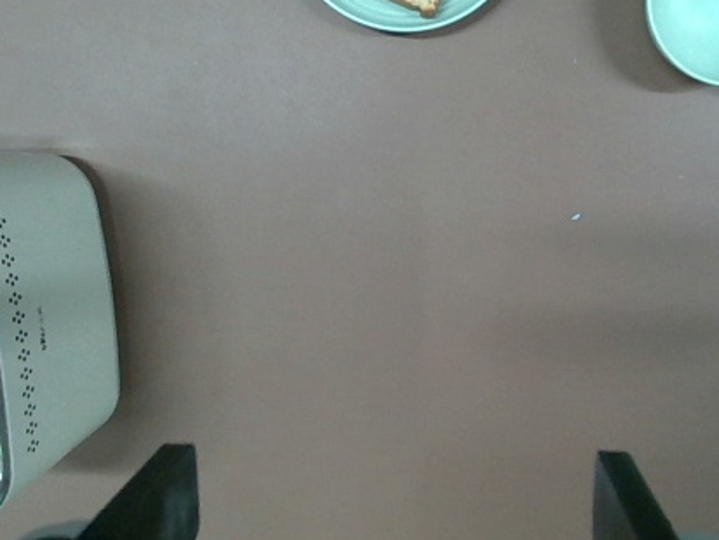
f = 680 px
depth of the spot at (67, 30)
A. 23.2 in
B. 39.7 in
A
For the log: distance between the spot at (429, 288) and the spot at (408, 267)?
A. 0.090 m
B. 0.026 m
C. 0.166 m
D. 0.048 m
B
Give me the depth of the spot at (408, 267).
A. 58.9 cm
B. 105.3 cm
A
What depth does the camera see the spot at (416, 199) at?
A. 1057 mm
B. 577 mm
B
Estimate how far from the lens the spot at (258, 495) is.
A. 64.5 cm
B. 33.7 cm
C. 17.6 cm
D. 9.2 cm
A
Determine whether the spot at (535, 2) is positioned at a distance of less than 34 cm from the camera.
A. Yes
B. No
B
